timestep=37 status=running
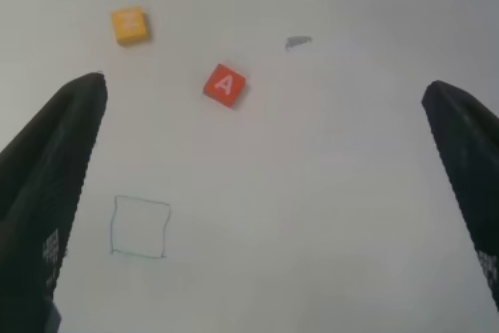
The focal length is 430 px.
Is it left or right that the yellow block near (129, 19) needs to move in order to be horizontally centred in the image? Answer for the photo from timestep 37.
right

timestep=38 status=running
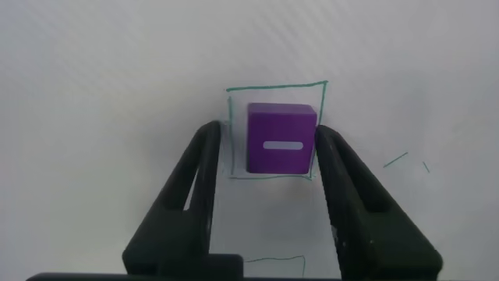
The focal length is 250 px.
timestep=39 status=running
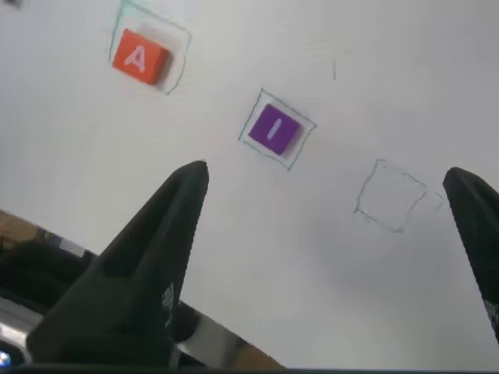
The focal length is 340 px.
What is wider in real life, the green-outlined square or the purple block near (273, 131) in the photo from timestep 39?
the green-outlined square

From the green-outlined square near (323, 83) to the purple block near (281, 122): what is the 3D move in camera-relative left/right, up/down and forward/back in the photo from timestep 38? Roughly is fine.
left: 2 cm, down: 2 cm, forward: 0 cm

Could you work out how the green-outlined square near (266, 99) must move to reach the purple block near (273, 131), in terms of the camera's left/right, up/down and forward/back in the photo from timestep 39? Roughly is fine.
right: 1 cm, down: 3 cm, back: 1 cm

